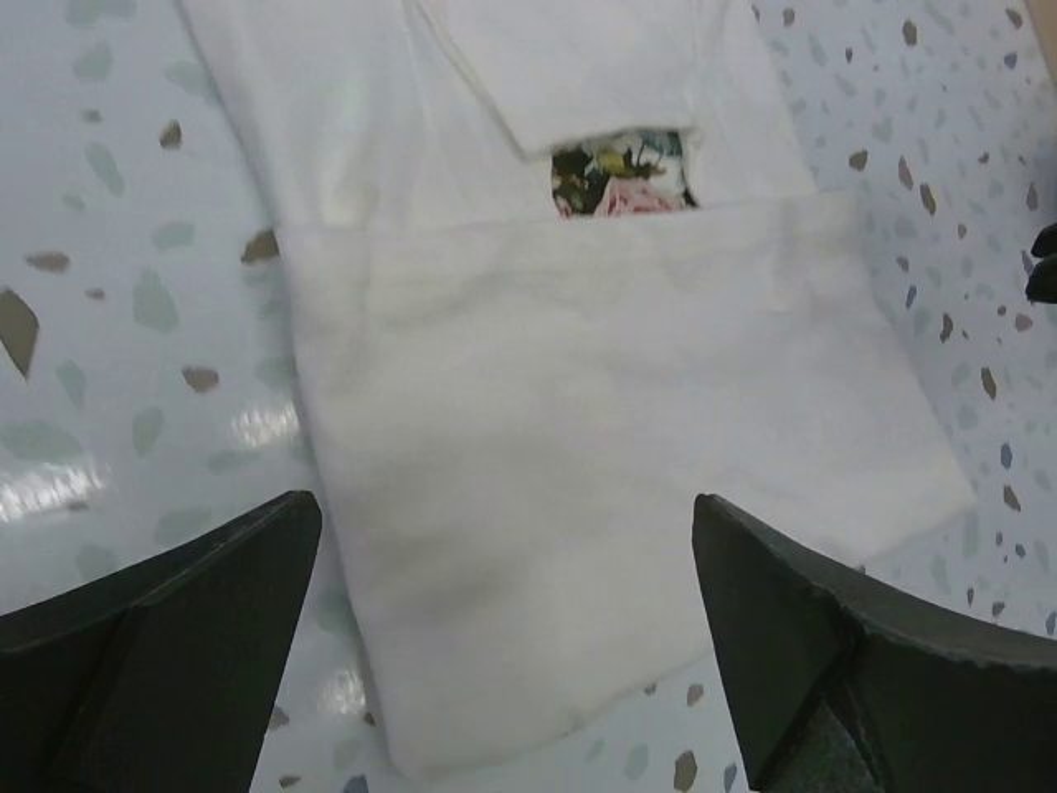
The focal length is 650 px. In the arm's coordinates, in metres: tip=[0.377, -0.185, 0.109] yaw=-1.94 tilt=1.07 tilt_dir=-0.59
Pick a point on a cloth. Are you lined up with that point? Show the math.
Cloth: pixel (530, 380)
Spot straight below the gripper: (416, 514)
Gap right in the image ≈ 0.045 m
Gap up in the image ≈ 0.053 m
Image right, in the arm's axes = (cos(yaw), sin(yaw)) = (cos(-1.94), sin(-1.94)) = (-0.361, -0.933)
Image up, in the arm's axes = (-sin(yaw), cos(yaw)) = (0.933, -0.361)
Move = gap right · image right + gap up · image up = 0.045 · (-0.361, -0.933) + 0.053 · (0.933, -0.361) = (0.033, -0.061) m
New position = tip + move = (0.377, -0.185) + (0.033, -0.061) = (0.410, -0.246) m
Length of the move = √(0.033² + (-0.061)²) = 0.069 m
Lined up (within 0.02 m)? 0.069 ≥ 0.02, so no
